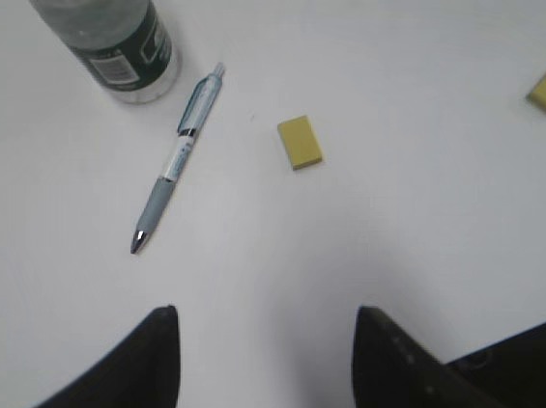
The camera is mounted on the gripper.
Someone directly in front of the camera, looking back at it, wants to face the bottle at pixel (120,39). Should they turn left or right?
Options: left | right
right
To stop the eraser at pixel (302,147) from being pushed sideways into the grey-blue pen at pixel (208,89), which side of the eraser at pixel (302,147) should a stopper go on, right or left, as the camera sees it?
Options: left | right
left
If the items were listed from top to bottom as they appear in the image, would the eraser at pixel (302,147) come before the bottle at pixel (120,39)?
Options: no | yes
no
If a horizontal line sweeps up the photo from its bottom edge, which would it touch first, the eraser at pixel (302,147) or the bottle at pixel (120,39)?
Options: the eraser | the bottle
the eraser
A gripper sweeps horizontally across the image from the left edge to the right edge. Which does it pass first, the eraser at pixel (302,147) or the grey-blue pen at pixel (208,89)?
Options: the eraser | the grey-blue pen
the grey-blue pen
